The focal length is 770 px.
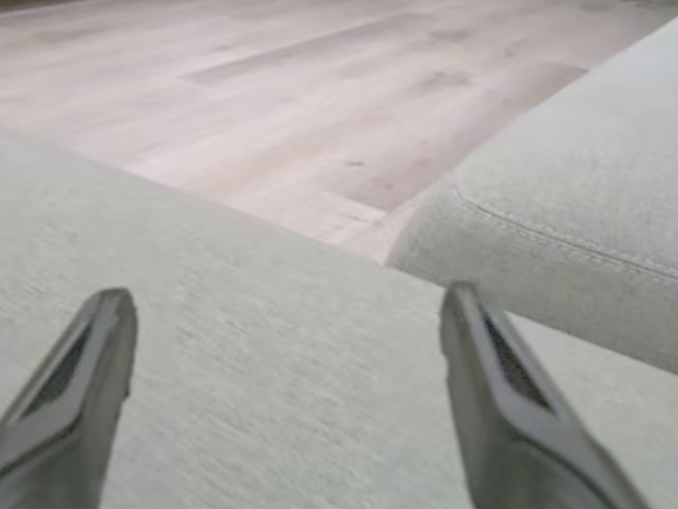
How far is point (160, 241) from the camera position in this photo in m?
0.33

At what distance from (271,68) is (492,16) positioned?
1083 mm

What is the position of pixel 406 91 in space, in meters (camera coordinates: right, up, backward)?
(0.155, 0.380, -1.815)

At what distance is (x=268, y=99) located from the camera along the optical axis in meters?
1.68

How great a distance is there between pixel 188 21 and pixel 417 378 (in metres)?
2.18

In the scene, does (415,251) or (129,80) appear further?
(129,80)

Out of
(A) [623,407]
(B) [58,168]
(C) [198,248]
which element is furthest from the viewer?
(B) [58,168]

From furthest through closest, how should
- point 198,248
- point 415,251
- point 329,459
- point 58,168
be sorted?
1. point 415,251
2. point 58,168
3. point 198,248
4. point 329,459

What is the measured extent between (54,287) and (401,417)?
0.14 metres

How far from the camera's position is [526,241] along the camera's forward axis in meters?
0.48

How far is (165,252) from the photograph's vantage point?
0.32m

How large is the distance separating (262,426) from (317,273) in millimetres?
108

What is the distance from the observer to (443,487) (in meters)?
0.21

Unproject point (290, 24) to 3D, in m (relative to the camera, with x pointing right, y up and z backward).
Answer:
(-0.148, 0.698, -2.333)

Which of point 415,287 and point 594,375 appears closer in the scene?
point 594,375

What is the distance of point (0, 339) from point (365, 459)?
124mm

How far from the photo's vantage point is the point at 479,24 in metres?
2.56

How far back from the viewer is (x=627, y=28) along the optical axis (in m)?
2.71

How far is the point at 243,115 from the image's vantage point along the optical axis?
1573 millimetres

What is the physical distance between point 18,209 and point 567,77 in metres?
1.95

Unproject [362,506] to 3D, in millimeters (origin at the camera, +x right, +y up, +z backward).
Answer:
(6, -66, -202)

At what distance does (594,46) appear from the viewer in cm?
241.2

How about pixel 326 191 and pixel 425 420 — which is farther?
pixel 326 191
